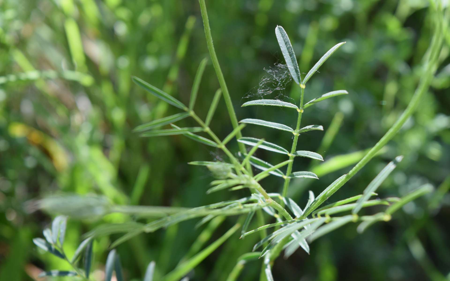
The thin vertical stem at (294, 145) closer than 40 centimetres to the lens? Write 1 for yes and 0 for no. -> 1
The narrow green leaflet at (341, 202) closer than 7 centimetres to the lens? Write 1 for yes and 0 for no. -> 0
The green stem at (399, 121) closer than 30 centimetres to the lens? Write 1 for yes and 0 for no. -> 1
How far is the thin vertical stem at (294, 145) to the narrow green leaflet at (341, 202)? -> approx. 2.2 centimetres
